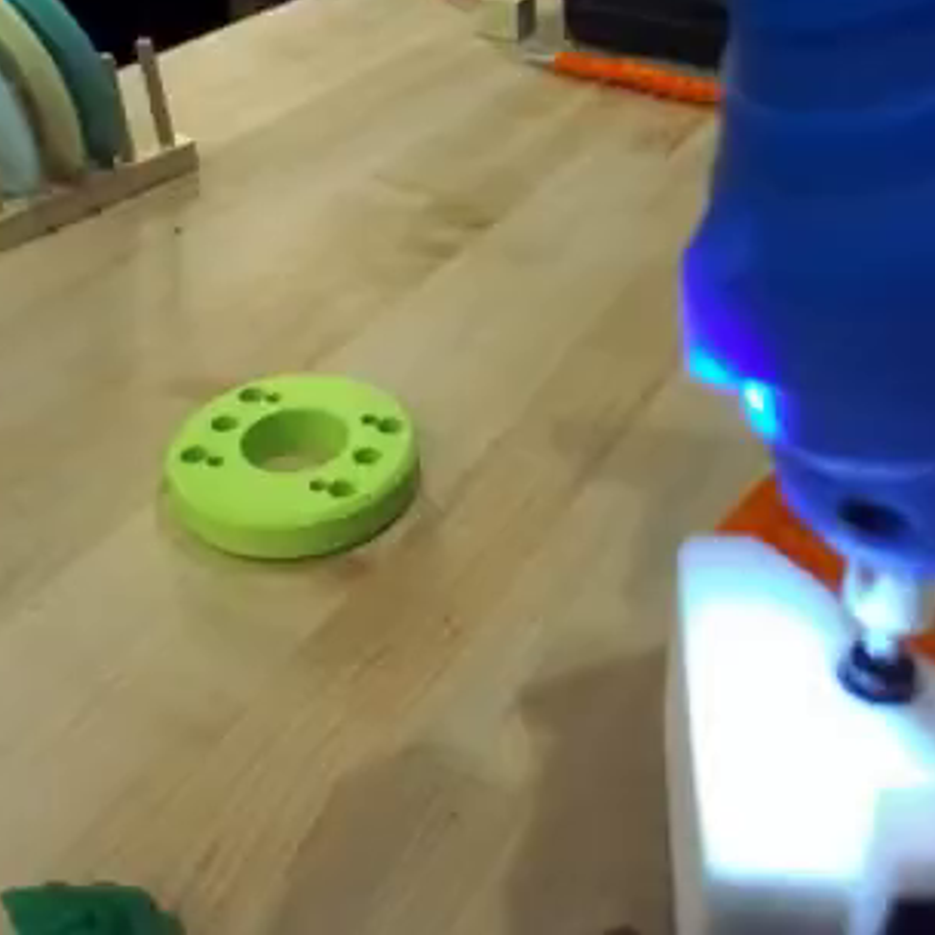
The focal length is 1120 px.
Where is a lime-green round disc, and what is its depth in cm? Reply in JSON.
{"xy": [292, 470], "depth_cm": 41.9}
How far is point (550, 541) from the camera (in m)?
0.405
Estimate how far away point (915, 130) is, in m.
0.100
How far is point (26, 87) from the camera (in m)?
0.522
